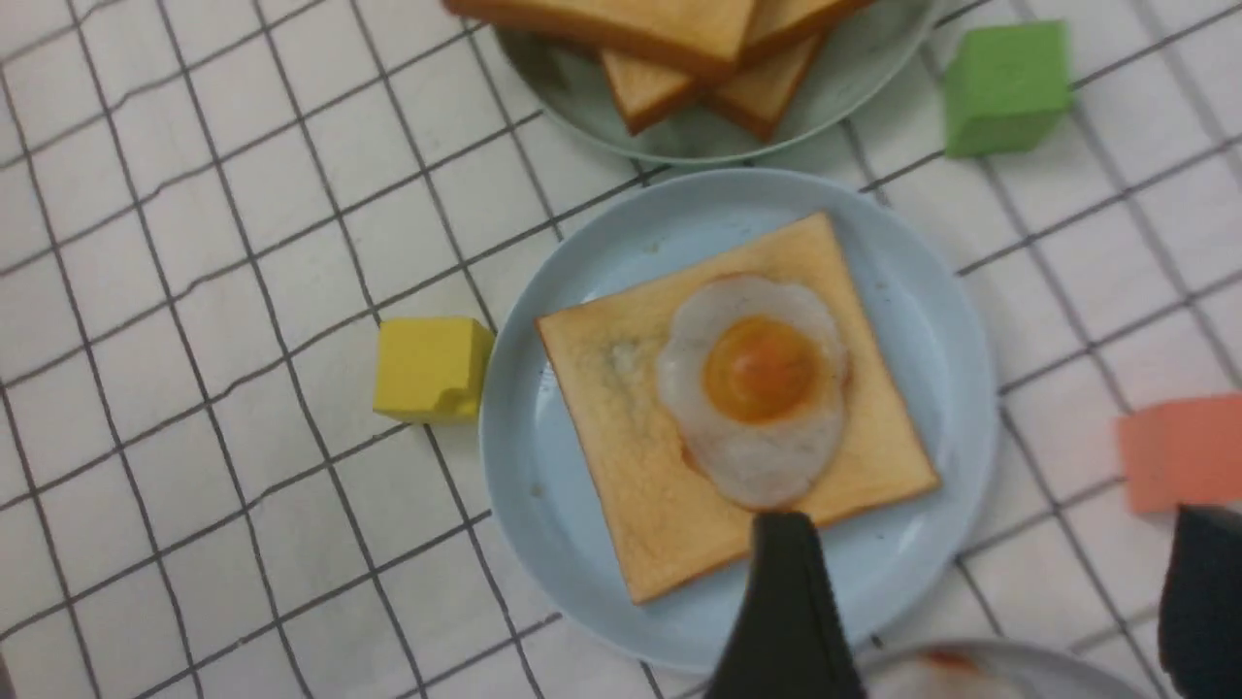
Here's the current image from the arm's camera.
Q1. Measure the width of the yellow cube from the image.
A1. 3.8 cm

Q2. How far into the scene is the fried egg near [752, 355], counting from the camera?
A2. 31.4 cm

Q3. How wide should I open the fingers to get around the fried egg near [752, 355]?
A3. 6.6 cm

